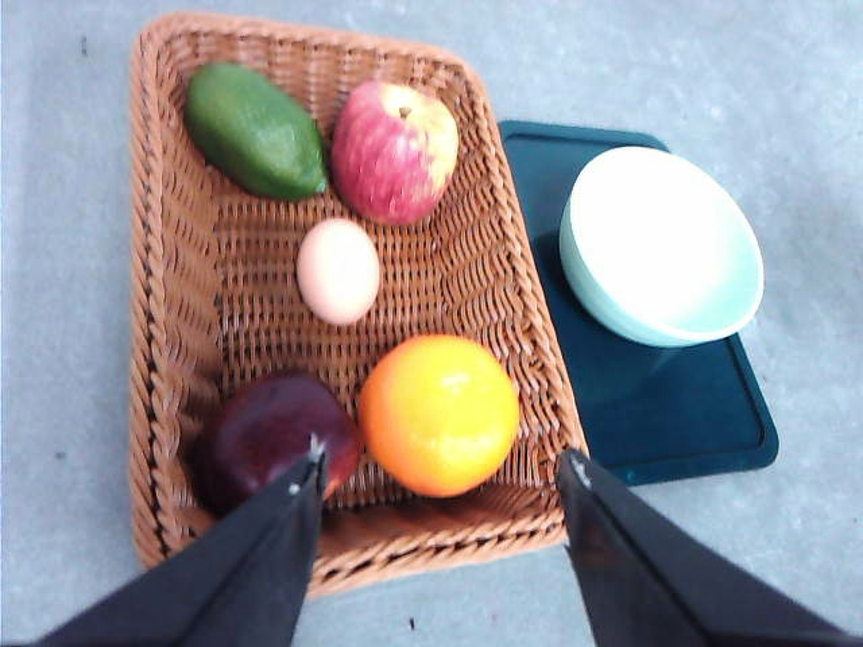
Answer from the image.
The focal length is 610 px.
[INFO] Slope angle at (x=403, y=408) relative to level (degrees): 33 degrees
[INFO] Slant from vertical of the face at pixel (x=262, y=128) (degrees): 61 degrees
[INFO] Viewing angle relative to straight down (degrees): 30 degrees
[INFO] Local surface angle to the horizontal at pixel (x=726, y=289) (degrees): 63 degrees
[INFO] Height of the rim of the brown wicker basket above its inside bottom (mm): 55 millimetres
